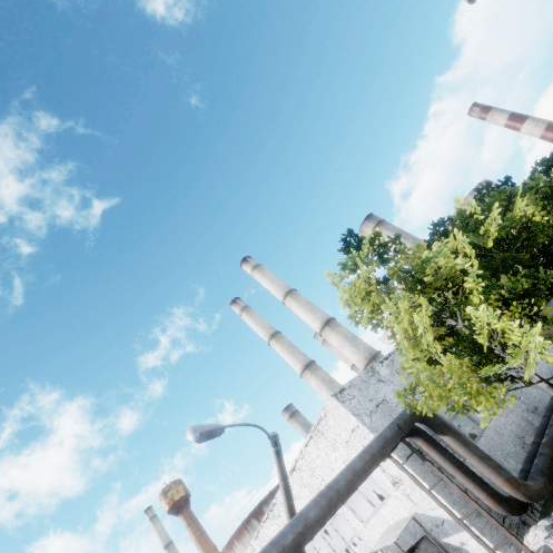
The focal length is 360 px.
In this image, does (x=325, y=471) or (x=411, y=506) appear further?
(x=325, y=471)

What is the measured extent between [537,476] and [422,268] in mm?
8109

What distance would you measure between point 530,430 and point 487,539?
7308 millimetres

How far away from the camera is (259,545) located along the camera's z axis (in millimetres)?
22065

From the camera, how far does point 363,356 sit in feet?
122

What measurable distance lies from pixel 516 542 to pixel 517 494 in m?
1.76

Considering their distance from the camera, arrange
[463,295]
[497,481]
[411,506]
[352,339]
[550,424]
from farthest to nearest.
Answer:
[352,339], [550,424], [411,506], [497,481], [463,295]

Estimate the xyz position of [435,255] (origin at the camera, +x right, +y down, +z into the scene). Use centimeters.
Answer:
(473, -60, 1092)

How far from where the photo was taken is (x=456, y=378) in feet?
33.5

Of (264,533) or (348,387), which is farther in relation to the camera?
(264,533)

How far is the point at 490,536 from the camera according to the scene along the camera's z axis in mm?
12056

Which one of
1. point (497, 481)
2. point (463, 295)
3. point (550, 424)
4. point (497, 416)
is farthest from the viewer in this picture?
point (497, 416)

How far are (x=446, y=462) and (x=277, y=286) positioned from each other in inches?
1270

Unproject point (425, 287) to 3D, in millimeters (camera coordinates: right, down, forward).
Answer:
(4422, 364, 10834)

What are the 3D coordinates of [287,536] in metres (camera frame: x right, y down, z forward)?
(0.26, 6.17, 8.22)

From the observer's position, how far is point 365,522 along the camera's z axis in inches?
612

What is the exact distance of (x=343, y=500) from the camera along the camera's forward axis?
955 centimetres

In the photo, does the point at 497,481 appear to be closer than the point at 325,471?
Yes

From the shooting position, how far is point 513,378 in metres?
9.21

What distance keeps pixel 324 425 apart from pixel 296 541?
8033 millimetres

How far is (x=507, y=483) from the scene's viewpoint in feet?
38.0

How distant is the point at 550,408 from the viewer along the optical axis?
17.1 meters

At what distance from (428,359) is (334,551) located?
436 inches
